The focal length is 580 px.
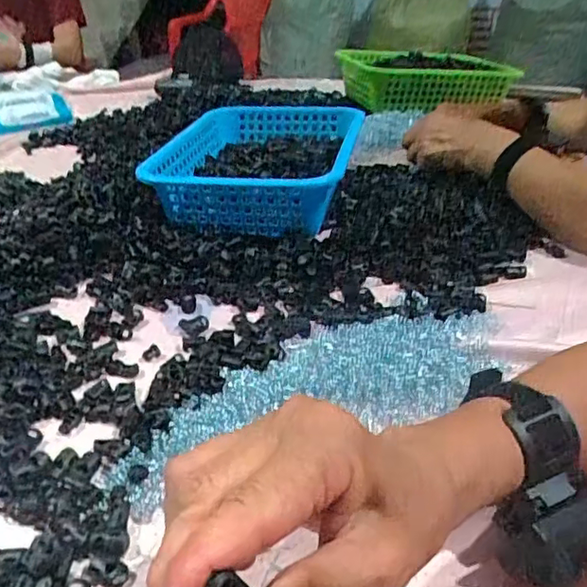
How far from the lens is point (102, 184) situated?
2.136 feet

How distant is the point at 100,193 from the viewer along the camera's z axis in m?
0.638

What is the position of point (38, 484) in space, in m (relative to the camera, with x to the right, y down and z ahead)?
(-0.155, 0.116, 0.354)

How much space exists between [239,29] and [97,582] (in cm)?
219.2

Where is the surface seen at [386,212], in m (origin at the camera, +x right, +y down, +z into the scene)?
(0.098, -0.085, 0.610)

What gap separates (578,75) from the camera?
1.753 metres

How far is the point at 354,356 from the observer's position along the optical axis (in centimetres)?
44.0

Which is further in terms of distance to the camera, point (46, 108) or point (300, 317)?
point (46, 108)

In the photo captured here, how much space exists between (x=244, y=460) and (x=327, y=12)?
2.274 meters

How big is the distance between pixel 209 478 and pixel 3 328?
1.159 feet

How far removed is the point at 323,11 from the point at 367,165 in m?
1.613

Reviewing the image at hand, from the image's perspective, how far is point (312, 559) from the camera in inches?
7.92

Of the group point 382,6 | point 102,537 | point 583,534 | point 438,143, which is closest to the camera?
point 583,534

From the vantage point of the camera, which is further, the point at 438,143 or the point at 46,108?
the point at 46,108

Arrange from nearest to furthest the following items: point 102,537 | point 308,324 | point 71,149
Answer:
point 102,537
point 308,324
point 71,149

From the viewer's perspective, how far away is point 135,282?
0.554 meters

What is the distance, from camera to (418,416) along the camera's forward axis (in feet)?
1.316

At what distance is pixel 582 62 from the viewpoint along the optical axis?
1.737 m

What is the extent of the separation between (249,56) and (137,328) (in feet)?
7.371

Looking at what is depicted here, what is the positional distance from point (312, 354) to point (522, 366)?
15.8cm

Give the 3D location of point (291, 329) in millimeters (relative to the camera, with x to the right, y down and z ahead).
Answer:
(-2, 30, 488)

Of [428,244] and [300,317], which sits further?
[428,244]

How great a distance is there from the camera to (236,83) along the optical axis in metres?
1.166
